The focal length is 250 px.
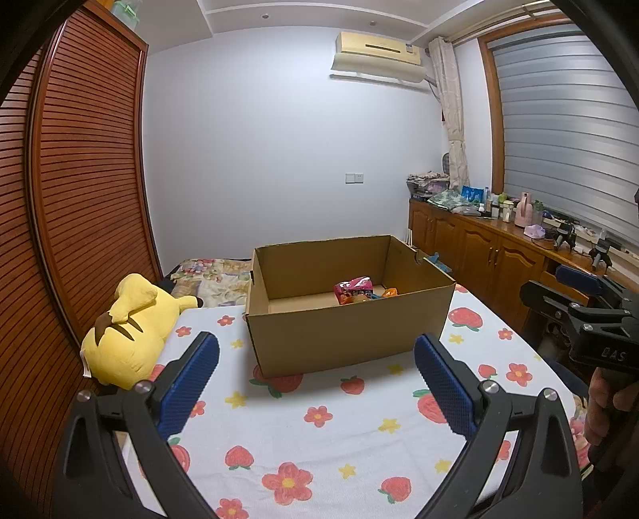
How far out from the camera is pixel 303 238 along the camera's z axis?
2.270 m

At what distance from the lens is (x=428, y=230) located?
2.035 meters

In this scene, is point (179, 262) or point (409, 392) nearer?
point (409, 392)

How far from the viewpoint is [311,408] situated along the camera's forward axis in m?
0.286

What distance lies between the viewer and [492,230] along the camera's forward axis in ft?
4.163

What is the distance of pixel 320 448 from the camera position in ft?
0.754

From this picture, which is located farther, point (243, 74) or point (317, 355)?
point (243, 74)

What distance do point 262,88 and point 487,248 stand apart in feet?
7.055

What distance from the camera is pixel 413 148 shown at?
208.7cm

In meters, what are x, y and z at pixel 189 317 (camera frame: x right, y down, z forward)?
(-0.281, 0.114, 0.474)

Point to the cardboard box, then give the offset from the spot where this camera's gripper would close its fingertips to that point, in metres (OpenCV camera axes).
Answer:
(344, 340), offset (0.036, 0.069, 0.194)

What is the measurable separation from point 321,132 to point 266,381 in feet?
6.776

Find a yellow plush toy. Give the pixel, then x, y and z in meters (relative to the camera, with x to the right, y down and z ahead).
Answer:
(128, 335), at (-0.489, 0.182, 0.473)

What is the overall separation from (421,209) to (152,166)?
251.3cm

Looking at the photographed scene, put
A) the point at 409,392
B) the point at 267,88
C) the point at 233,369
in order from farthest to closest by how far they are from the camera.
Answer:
the point at 267,88 → the point at 233,369 → the point at 409,392

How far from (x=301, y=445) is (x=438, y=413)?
0.183 m

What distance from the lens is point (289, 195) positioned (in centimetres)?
208.5

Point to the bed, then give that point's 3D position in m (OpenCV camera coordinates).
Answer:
(319,439), at (0.002, 0.210, 0.241)

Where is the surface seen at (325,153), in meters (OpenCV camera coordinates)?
(0.065, -0.977, 1.992)

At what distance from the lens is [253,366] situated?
0.359 metres
